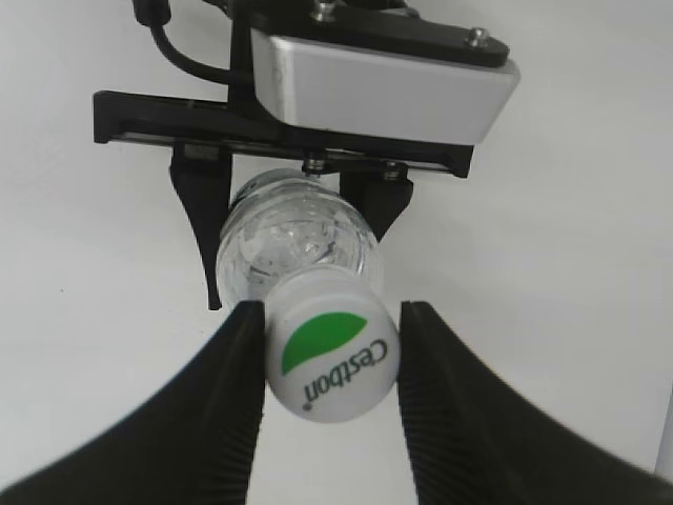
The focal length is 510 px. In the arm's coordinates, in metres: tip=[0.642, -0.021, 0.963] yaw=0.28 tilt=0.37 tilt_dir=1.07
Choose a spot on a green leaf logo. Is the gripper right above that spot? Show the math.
Green leaf logo: pixel (319, 337)
Where the gripper would land: (334, 341)
Gap right in the image ≈ -0.007 m
Gap up in the image ≈ 0.005 m
Image right, in the arm's axes = (cos(yaw), sin(yaw)) = (cos(0.28), sin(0.28)) = (0.961, 0.276)
Image up, in the arm's axes = (-sin(yaw), cos(yaw)) = (-0.276, 0.961)
Move = gap right × image right + gap up × image up = -0.007 × (0.961, 0.276) + 0.005 × (-0.276, 0.961) = (-0.008, 0.003) m
Goal = tip + move = (0.642, -0.021) + (-0.008, 0.003) = (0.634, -0.018) m
Distance to move = √((-0.008)² + 0.003²) = 0.009 m
Lined up (within 0.02 m)? 0.009 < 0.02, so yes
